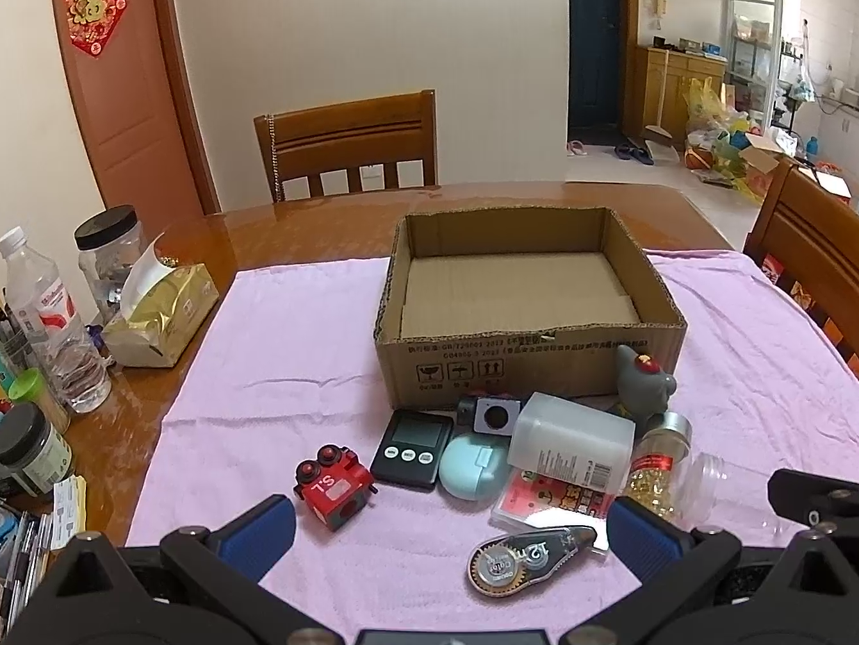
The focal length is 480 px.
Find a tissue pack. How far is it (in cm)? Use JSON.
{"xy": [159, 317], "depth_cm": 45.1}
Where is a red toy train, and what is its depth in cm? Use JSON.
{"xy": [332, 486], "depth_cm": 32.6}
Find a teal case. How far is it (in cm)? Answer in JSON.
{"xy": [471, 465], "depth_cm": 34.2}
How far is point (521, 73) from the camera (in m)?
1.81
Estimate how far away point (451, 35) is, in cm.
167.7
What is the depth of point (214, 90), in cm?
173.4
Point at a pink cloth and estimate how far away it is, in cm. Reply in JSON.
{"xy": [278, 354], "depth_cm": 47.2}
